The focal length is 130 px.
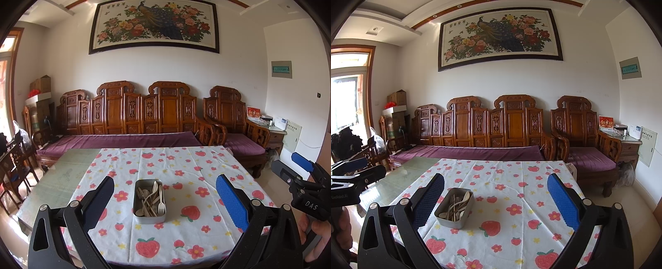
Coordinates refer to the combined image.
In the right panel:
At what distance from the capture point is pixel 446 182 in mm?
711

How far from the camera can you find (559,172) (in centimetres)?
73.8

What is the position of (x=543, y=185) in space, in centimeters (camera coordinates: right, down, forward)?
(26.4, 25.5, 63.5)

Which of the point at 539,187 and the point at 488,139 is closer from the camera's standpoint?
the point at 539,187

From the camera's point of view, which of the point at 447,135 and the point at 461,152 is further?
the point at 447,135

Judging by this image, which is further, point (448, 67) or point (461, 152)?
point (448, 67)

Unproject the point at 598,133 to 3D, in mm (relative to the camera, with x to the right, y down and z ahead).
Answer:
(1345, -77, 1280)

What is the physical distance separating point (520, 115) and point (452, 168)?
1.04 meters

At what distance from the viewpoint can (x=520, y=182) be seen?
69.5 centimetres

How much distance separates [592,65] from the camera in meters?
1.19

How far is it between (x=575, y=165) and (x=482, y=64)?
162.8 cm

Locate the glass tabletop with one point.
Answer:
[399, 175]

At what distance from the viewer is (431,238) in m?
0.33

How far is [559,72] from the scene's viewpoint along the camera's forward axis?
1348 millimetres

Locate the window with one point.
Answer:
(345, 99)

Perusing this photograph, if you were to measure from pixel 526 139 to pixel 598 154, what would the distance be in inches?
35.89

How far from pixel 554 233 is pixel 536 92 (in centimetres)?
151.7

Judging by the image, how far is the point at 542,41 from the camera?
4.072ft

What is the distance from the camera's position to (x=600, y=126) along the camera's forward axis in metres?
1.30
